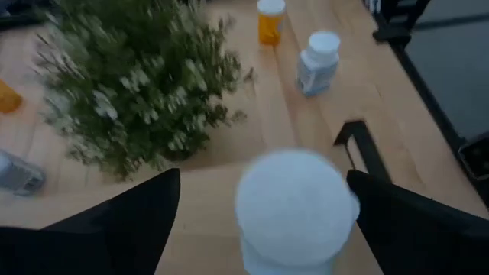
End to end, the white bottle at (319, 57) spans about 93 mm.
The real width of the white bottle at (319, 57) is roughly 51 mm.
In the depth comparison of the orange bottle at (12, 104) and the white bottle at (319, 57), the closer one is the white bottle.
